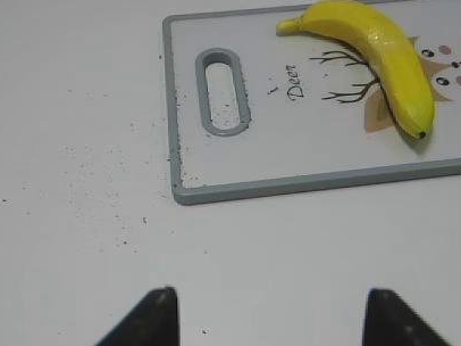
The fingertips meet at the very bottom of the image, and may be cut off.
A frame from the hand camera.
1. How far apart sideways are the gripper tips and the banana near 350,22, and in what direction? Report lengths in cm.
Right by 7.4 centimeters
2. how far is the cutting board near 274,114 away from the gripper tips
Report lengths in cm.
~35.5 centimeters
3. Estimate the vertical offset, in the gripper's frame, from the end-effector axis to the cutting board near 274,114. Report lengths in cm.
Down by 3.6 centimeters
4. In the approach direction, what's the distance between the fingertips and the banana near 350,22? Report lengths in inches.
~16.0 inches
